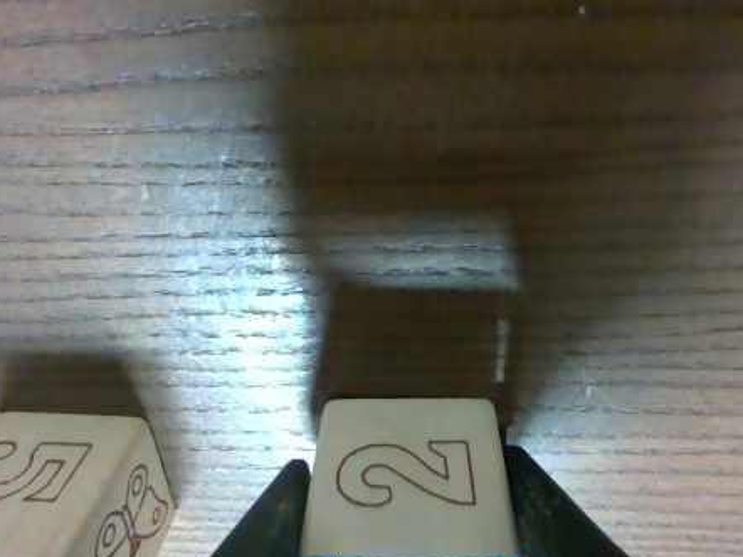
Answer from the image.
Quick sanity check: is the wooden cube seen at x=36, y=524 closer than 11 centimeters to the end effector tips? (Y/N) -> Y
